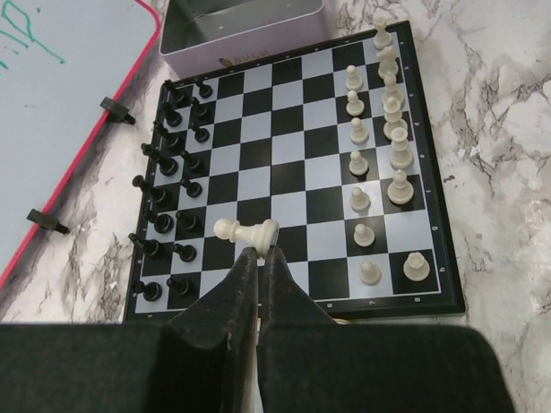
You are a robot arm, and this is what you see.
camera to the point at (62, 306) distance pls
~398 millimetres.
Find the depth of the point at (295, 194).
~338 millimetres.
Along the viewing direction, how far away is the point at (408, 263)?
~258 millimetres.
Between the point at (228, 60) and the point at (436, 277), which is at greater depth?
The point at (228, 60).
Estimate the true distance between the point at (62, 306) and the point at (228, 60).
~314 millimetres.
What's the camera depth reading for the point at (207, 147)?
~395 millimetres.
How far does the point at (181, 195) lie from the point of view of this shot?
~381 millimetres.
